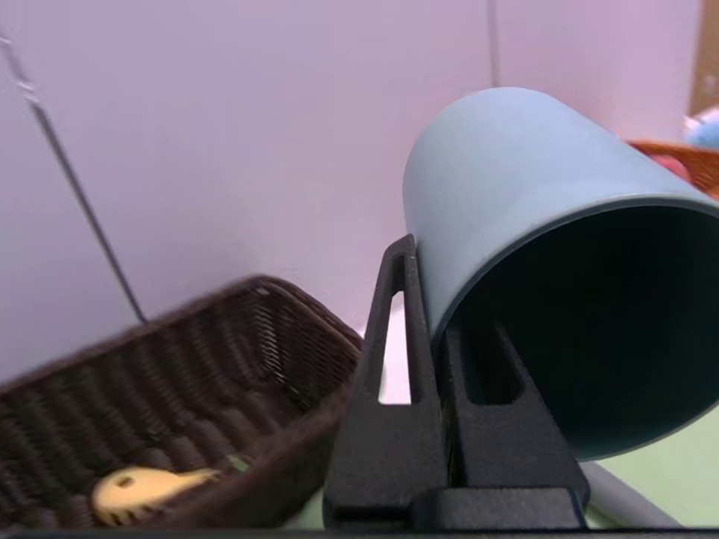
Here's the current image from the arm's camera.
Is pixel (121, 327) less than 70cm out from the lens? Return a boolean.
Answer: True
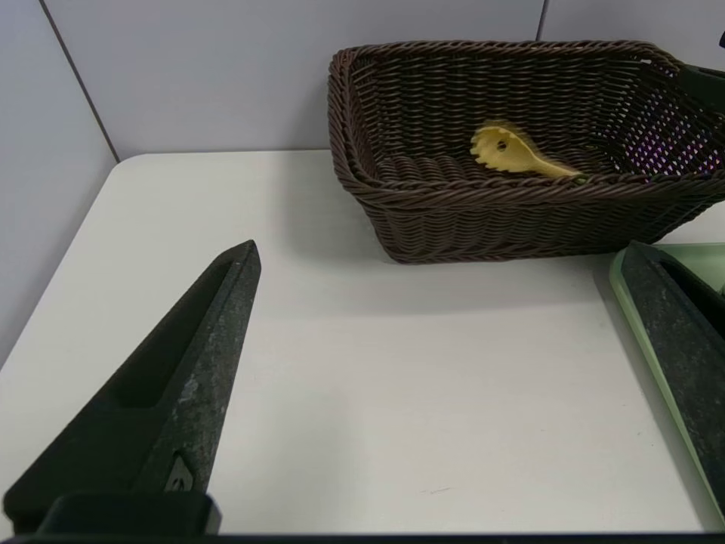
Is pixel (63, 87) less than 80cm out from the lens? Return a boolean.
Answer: True
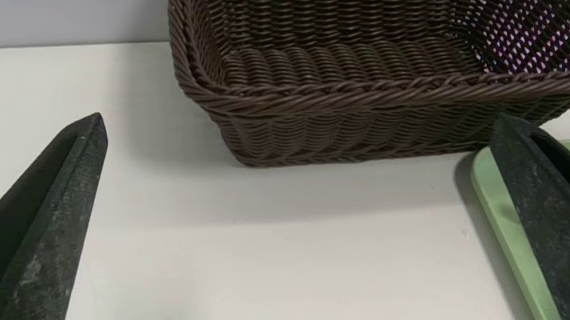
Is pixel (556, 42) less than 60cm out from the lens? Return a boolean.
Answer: True
